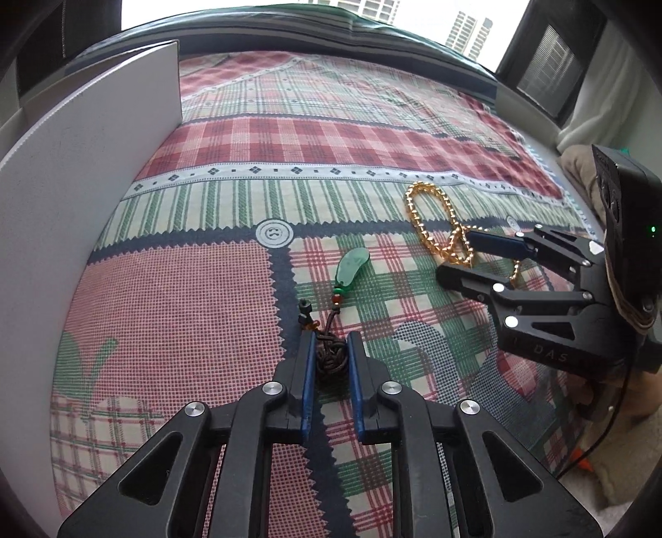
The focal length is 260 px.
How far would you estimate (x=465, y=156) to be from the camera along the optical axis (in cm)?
28.1

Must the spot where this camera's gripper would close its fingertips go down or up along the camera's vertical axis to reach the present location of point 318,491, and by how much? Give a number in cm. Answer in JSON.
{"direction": "down", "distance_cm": 6.3}

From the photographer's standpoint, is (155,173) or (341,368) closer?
(341,368)

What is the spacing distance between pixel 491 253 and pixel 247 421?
203mm

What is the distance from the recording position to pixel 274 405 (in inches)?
2.79

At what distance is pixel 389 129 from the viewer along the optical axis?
10.54 inches

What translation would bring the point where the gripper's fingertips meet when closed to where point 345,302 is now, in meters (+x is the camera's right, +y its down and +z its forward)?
(0.010, -0.019, 0.012)

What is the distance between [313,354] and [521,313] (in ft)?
0.362

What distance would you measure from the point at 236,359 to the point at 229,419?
4.9 centimetres

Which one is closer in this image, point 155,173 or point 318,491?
point 318,491

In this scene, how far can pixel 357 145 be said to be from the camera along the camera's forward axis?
0.761 ft

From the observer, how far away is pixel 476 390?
124 millimetres

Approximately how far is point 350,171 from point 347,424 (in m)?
0.188

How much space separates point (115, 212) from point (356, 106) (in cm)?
30.6

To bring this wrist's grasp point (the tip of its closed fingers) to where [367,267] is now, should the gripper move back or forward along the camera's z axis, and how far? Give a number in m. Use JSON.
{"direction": "forward", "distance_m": 0.027}

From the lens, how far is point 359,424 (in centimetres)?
6.8

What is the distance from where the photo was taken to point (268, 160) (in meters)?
0.191

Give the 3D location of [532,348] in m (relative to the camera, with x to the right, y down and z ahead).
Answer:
(0.097, 0.035, 0.089)

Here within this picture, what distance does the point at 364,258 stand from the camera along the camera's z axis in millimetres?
157

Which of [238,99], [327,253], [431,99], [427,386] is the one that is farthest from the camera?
[431,99]

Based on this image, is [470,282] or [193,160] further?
[193,160]

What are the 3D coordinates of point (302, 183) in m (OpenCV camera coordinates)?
(-0.020, -0.068, 0.184)

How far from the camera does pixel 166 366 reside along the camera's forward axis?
0.101m

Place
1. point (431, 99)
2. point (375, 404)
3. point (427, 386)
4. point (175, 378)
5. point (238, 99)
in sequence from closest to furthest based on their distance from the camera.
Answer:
point (375, 404)
point (175, 378)
point (427, 386)
point (238, 99)
point (431, 99)

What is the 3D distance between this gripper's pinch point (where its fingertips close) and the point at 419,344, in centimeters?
5.3

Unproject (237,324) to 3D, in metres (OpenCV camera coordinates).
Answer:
(-0.046, 0.026, 0.122)

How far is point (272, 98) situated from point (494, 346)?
350 millimetres
